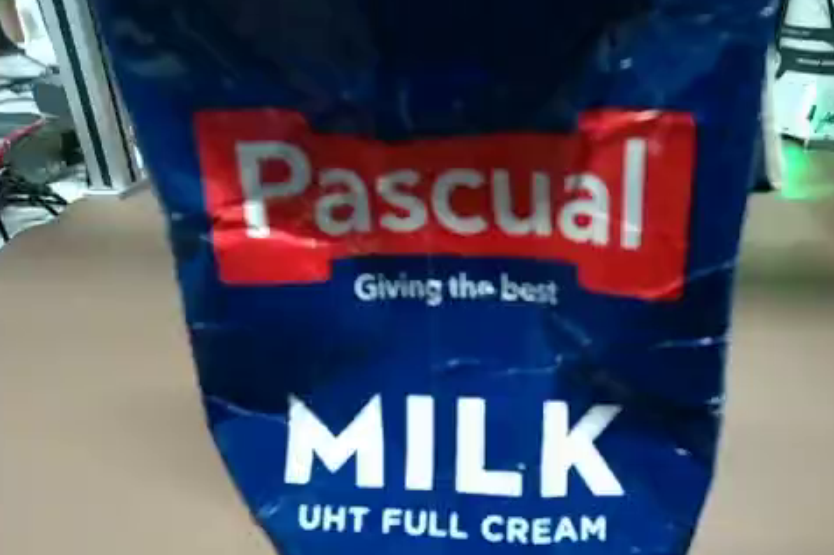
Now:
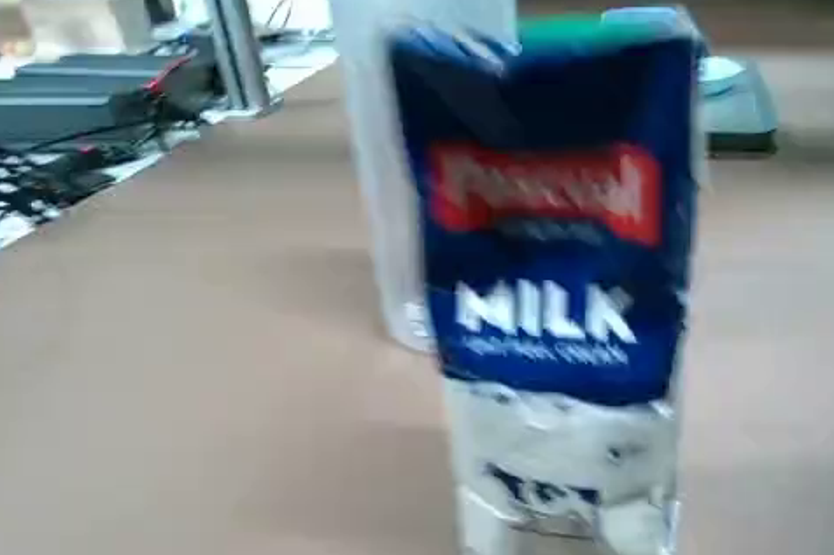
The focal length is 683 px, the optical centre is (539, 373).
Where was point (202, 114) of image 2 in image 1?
[54, 187]
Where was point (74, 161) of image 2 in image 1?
out of view
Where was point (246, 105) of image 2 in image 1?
[107, 181]
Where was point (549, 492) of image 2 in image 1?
out of view
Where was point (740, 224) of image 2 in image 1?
hidden
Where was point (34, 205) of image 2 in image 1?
out of view
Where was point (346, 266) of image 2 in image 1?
hidden
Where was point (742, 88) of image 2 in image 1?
hidden
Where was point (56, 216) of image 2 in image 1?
out of view
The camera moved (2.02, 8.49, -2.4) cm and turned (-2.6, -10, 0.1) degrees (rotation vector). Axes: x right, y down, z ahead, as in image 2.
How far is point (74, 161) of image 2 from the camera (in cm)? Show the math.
Match in image 1: out of view, so can't triangulate
Estimated depth ~ 70.7 cm
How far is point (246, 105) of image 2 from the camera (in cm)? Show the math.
Match in image 1: (107, 181)
Lens distortion: small
With the camera's turn undone = (107, 181) rotated by (2.6, 10, -0.1) degrees = (254, 166)
Shift in y = 166 - 105 = 61 px
Pixels from centre = 166 - 373 = -207 px
Depth = (focal length * move down - pixels from centre * move ahead) / shift = (683 * 8.49 - (-207) * (-2.4)) / 61 = (5798.67 - 496.8) / 61 = 5301.87 / 61 = 86.9 cm
